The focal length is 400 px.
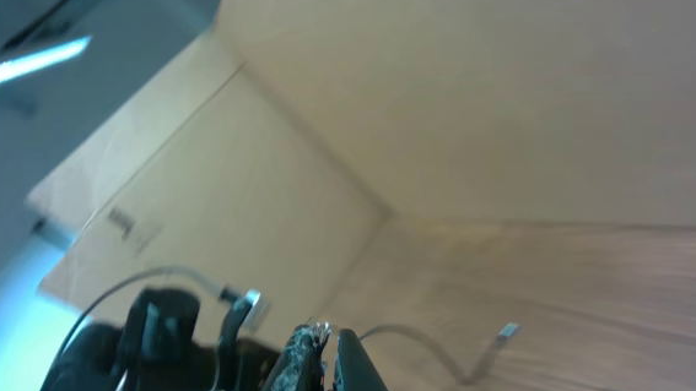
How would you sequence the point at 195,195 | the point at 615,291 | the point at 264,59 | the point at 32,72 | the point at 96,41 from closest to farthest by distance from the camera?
the point at 615,291, the point at 264,59, the point at 195,195, the point at 32,72, the point at 96,41

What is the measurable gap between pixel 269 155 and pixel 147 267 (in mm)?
471

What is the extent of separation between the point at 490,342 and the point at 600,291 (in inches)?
7.68

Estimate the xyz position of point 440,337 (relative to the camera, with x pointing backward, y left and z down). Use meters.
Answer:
(-0.792, -0.182, 0.283)

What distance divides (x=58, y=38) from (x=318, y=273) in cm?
313.3

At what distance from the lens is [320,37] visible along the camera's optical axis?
2.565 ft

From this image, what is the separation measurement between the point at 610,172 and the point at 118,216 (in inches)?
42.75

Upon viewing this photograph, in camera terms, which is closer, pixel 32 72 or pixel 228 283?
pixel 228 283

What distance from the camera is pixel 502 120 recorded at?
0.643 metres

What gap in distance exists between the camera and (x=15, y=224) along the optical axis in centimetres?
280.3

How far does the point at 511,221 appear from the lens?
87.4 centimetres

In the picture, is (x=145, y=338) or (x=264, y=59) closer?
(x=145, y=338)

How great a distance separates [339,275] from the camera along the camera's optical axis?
4.261ft

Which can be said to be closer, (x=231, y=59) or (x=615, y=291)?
(x=615, y=291)

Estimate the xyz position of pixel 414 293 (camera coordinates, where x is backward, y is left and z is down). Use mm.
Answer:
(-952, -157, 234)

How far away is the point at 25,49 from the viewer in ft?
9.451

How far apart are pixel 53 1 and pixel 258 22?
10.222ft

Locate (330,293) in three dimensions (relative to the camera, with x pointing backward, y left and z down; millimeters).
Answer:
(-1275, 56, 316)

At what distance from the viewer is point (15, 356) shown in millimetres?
2730

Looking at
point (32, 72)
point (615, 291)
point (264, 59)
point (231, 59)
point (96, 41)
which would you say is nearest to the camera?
point (615, 291)

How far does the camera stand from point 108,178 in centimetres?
102.6

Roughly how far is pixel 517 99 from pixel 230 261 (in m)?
0.881

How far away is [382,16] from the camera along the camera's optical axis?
62.5cm
